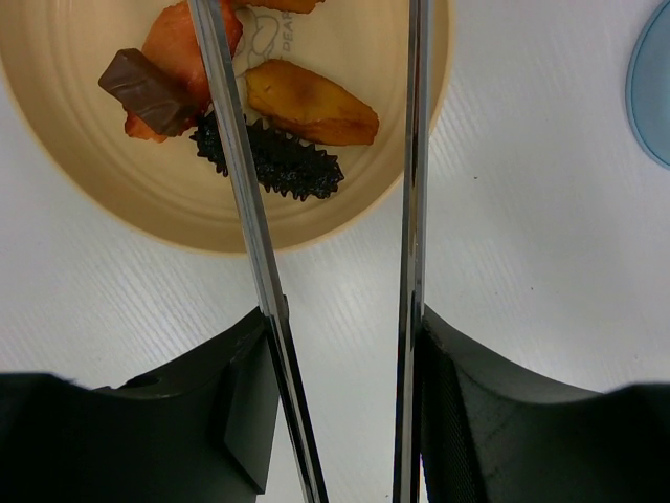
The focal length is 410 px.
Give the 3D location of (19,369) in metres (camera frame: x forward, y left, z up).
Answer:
(0.231, 0.184, -0.067)

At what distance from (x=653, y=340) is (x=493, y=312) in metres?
0.116

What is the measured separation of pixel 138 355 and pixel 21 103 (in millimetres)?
140

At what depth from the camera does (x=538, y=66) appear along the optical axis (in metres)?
0.218

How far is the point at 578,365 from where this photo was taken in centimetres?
26.7

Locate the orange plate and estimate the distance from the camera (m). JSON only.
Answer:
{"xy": [105, 199], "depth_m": 0.192}

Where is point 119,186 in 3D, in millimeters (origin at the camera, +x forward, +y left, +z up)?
(199, 108, 32)

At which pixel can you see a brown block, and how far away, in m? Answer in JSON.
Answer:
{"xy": [141, 84], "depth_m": 0.169}

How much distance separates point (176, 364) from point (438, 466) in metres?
0.063

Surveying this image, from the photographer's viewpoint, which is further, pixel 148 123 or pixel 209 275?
pixel 209 275

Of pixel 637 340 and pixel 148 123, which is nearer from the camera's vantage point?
pixel 148 123

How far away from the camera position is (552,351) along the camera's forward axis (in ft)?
0.860

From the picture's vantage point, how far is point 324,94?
0.634 feet

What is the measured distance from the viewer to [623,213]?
0.243 metres

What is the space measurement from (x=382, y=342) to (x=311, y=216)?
0.297 feet

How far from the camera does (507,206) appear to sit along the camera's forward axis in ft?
0.772

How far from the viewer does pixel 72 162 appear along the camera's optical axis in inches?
7.40

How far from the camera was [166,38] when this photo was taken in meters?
0.176

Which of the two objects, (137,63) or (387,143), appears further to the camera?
(387,143)
